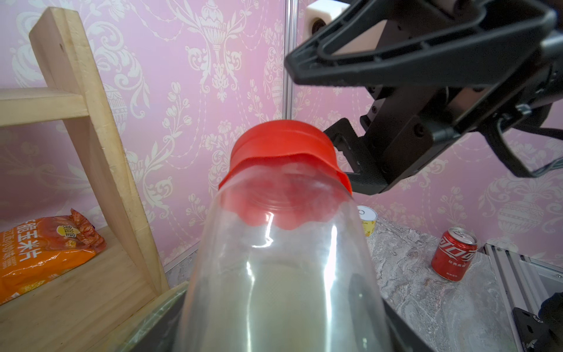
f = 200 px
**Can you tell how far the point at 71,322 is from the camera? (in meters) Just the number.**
0.214

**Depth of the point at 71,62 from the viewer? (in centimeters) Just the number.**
13.8

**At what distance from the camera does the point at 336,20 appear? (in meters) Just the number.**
0.081

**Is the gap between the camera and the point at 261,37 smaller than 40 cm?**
no

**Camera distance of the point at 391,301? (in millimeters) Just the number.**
453

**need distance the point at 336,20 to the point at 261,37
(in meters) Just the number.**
0.667

